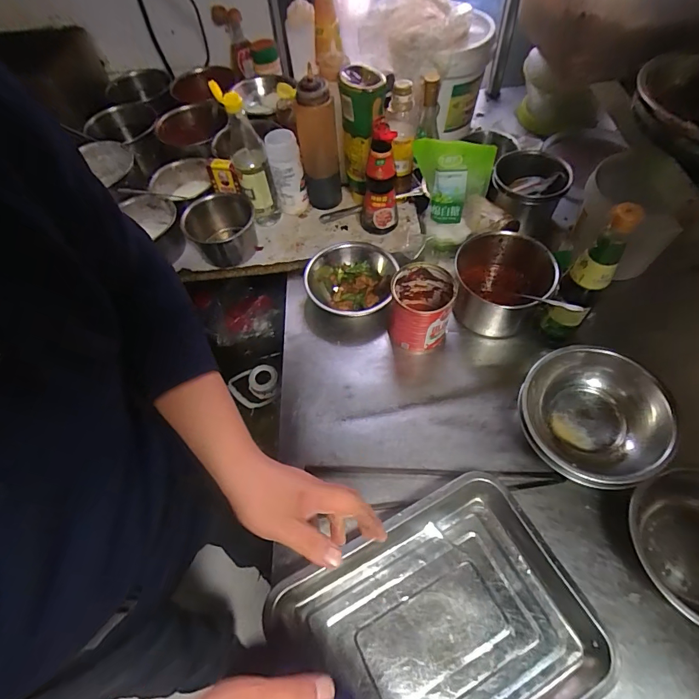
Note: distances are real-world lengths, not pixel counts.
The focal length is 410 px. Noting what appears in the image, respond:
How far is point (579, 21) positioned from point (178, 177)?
73.3 centimetres

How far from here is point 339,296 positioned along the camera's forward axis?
2.506 feet

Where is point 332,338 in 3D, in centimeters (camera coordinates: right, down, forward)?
(-3.0, -1.9, 74.5)

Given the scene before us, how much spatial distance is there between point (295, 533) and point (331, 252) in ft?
1.76

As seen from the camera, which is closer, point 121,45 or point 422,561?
point 422,561

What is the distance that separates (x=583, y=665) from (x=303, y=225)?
31.71 inches

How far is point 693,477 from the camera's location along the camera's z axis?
1.727 feet

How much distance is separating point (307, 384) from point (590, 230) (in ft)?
1.90

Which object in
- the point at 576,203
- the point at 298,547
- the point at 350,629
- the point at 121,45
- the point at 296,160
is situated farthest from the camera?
the point at 121,45

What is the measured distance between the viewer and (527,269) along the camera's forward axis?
73.4 centimetres

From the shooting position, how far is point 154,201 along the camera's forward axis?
80.2cm

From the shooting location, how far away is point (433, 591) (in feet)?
1.71

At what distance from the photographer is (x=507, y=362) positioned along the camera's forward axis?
28.85 inches

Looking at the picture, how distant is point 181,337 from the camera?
1.407 feet

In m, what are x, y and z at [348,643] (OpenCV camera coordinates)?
(-0.002, 0.351, 0.494)

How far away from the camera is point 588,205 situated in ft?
2.38

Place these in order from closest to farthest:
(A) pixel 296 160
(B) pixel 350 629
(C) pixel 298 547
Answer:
(C) pixel 298 547, (B) pixel 350 629, (A) pixel 296 160

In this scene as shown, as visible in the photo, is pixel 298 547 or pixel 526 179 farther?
pixel 526 179

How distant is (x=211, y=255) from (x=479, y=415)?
0.57 m

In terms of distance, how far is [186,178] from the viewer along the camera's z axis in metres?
0.88

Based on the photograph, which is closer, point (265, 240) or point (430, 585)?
point (430, 585)

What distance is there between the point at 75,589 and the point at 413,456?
42.7 cm

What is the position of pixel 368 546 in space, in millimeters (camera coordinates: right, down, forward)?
(25, 255, 534)
